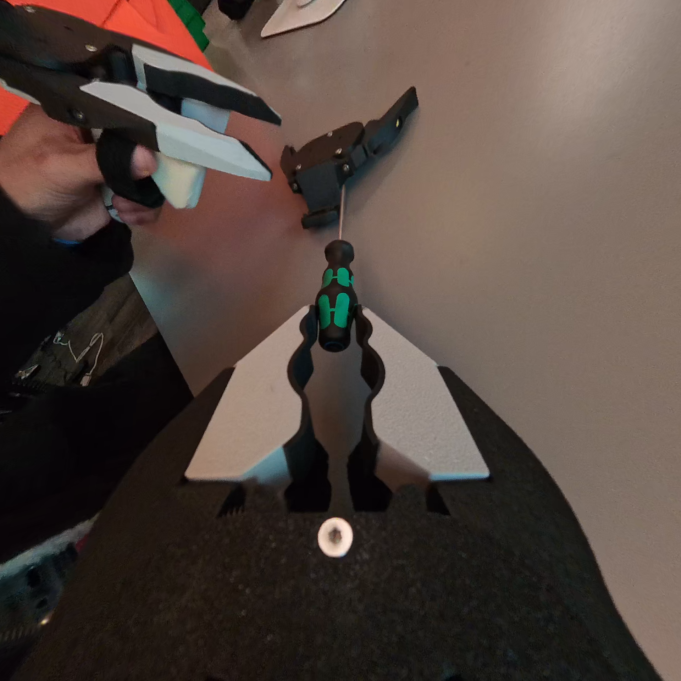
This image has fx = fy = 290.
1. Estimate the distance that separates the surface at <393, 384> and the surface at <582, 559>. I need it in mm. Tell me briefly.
Around 52 millimetres.
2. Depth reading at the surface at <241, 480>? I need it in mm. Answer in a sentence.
That's 62 millimetres.
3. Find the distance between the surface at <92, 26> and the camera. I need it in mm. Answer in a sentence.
I'd say 181 millimetres.
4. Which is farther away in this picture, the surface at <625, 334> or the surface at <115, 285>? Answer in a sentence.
It would be the surface at <115, 285>.
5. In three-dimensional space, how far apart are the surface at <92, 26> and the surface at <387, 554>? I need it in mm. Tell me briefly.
317 millimetres or so.
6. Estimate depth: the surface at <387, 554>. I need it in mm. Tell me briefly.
Around 47 millimetres.
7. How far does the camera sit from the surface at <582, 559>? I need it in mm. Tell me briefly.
50 millimetres or so.
